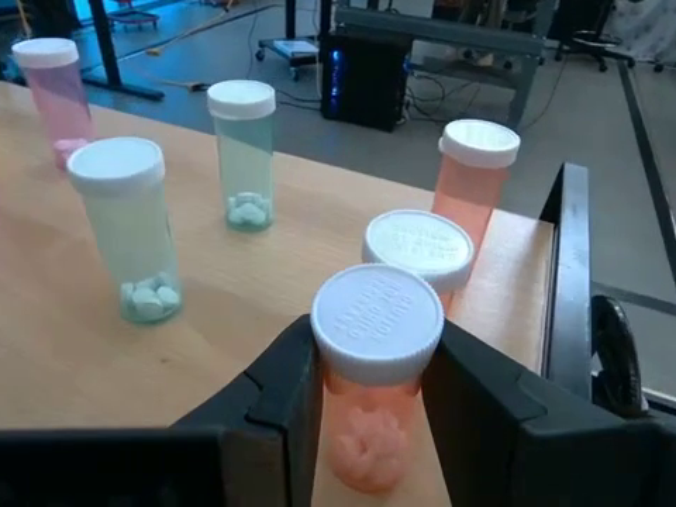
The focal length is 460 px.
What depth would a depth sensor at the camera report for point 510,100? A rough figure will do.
Roughly 3.1 m.
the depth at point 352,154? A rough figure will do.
Roughly 2.4 m.
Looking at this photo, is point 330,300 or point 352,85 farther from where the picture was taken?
Point 352,85.
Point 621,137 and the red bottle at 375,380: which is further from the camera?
Point 621,137.
